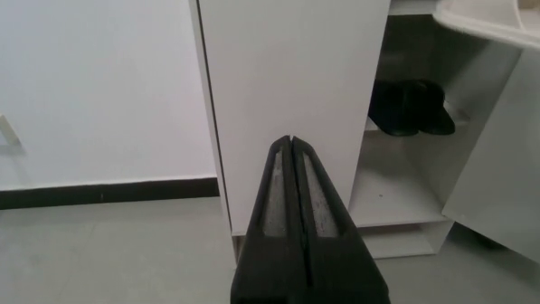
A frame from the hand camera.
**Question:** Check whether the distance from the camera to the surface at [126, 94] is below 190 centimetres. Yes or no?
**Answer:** yes

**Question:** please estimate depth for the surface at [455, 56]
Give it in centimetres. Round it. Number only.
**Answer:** 69

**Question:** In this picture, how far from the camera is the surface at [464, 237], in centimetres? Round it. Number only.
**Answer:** 87

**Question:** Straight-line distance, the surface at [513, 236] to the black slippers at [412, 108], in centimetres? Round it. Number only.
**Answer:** 36

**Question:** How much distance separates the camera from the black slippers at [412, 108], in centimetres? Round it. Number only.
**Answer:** 67

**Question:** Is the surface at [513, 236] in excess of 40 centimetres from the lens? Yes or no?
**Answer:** yes

